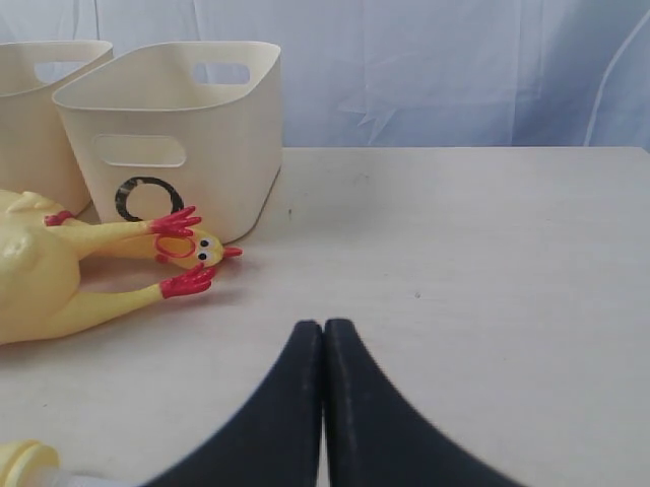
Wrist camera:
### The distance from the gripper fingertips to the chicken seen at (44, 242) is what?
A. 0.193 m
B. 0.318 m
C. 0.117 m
B. 0.318 m

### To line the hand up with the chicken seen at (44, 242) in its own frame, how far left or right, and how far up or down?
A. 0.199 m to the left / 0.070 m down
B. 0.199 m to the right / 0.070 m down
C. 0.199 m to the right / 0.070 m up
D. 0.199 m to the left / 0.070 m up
A. 0.199 m to the left / 0.070 m down

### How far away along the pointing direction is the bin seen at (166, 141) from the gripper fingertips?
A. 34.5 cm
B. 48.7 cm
A. 34.5 cm

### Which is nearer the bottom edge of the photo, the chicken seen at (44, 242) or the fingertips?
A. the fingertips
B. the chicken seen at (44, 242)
A. the fingertips

